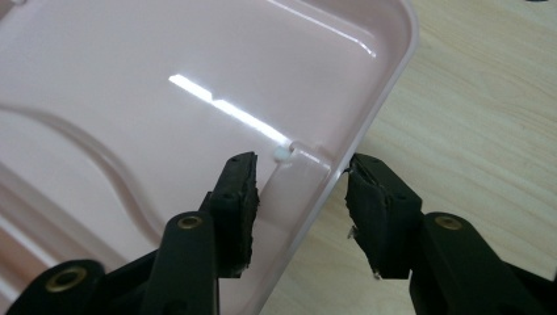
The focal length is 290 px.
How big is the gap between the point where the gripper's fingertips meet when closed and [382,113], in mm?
122

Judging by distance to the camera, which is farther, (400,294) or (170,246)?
(400,294)

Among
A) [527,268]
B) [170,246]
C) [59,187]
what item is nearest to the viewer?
[170,246]

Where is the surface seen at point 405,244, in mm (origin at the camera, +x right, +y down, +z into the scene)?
(32, 22, 73)

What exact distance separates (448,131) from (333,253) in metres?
0.118

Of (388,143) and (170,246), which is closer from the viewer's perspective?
(170,246)

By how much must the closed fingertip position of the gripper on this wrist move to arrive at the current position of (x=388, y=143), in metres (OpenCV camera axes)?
(0.070, -0.016, 0.092)

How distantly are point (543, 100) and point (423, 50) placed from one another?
85mm

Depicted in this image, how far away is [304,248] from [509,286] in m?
0.162

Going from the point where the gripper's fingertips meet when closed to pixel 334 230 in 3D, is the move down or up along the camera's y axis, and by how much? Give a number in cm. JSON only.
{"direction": "down", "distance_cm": 4.6}

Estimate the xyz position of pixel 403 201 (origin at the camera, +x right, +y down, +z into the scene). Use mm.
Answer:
(31, 11, 71)

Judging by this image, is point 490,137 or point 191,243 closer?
point 191,243

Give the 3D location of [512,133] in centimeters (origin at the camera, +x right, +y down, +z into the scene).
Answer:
(16.0, -1.6, 19.3)

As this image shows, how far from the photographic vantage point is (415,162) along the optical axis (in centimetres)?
20.0

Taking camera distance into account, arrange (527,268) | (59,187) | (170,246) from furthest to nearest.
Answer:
(59,187), (527,268), (170,246)

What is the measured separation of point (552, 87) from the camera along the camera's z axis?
0.193m

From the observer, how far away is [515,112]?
0.638ft

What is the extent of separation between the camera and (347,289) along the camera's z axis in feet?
0.647

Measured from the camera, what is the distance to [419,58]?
0.681 feet

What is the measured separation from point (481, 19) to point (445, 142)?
9.4 centimetres

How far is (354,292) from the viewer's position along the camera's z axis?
19.6cm

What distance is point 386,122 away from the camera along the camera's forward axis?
0.206 m

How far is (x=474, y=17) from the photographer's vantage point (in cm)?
20.5

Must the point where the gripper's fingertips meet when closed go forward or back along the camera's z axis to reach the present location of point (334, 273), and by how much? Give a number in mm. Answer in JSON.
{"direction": "forward", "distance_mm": 87}

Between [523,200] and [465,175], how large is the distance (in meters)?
0.038

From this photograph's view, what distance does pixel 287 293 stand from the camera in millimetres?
202

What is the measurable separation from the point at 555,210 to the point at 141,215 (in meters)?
0.284
